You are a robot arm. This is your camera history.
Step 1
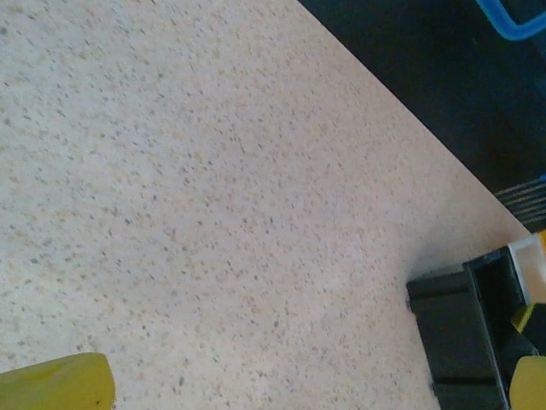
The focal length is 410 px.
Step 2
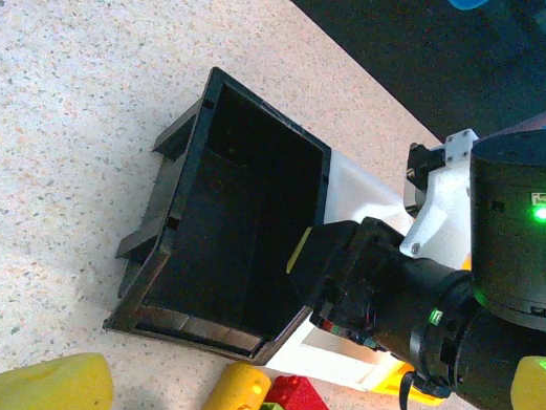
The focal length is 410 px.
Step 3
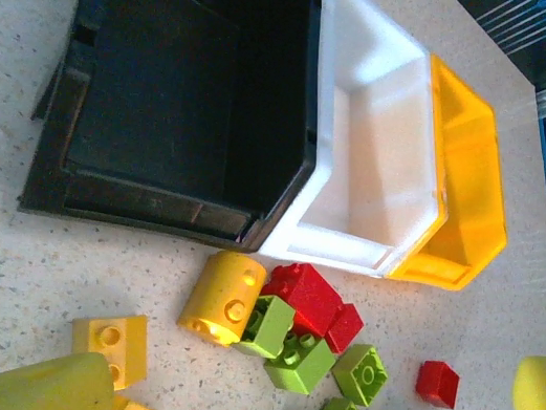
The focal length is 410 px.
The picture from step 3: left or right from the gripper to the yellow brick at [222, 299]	Left
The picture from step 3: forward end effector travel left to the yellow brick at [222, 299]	4 inches
